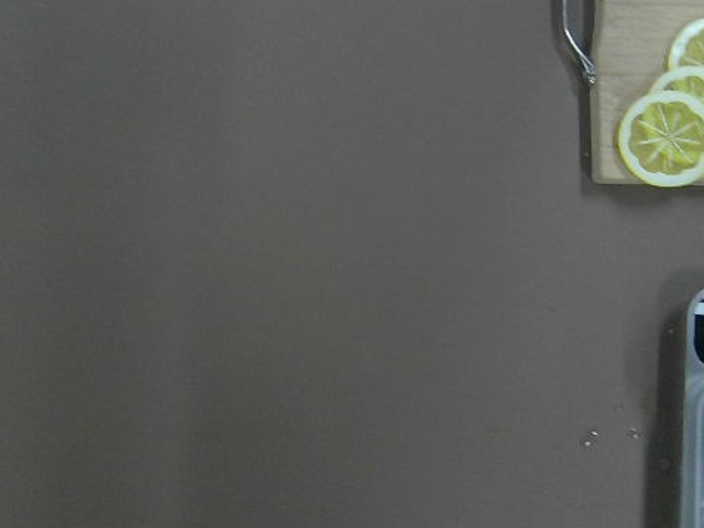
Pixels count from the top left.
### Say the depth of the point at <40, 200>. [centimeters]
About 43.9 centimeters.

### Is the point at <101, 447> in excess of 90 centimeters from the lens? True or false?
false

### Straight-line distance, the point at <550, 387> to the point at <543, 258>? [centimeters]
Just about 8.0 centimeters.

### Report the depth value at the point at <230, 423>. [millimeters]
It's roughly 428 millimeters from the lens.

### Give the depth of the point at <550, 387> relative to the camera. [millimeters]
That's 421 millimeters.

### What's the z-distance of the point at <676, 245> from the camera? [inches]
Approximately 16.6 inches.

